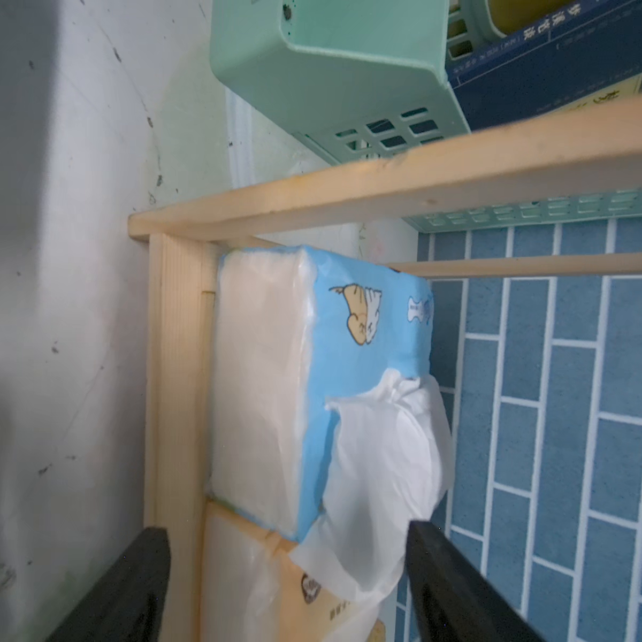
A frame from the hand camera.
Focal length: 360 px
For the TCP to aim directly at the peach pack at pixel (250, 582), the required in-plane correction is 0.5 inches to the left and 2.1 inches down.
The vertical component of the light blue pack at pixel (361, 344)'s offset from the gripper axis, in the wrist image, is 0.6 inches up.
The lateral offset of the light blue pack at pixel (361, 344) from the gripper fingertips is 1.3 inches to the right.
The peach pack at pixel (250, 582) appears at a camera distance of 5.5 inches.
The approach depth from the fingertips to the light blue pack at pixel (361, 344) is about 2.8 inches.
